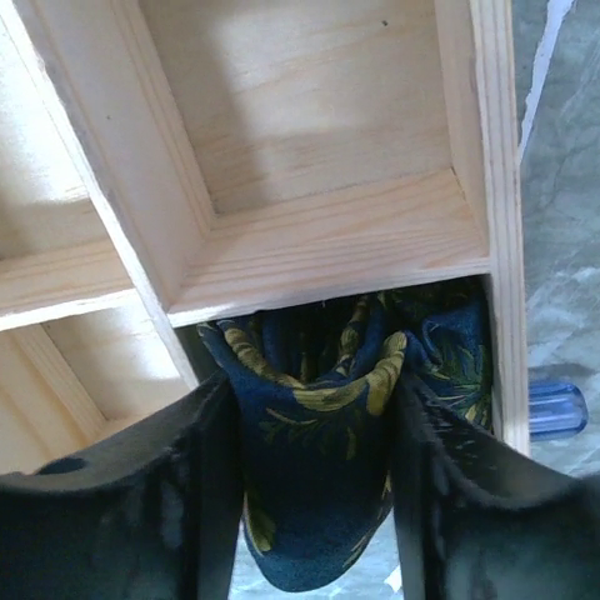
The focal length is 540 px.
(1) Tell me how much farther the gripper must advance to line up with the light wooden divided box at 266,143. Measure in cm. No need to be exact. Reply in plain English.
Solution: The axial distance from the jaws to the light wooden divided box at 266,143 is 5 centimetres.
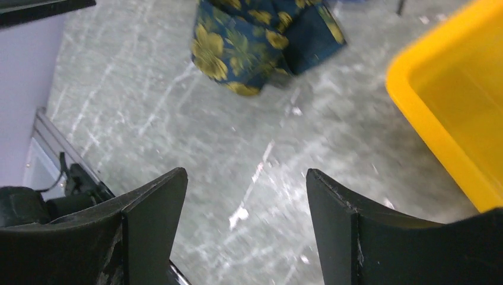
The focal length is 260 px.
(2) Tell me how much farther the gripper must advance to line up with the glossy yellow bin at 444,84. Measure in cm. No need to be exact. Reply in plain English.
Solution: The axial distance from the jaws to the glossy yellow bin at 444,84 is 7 centimetres.
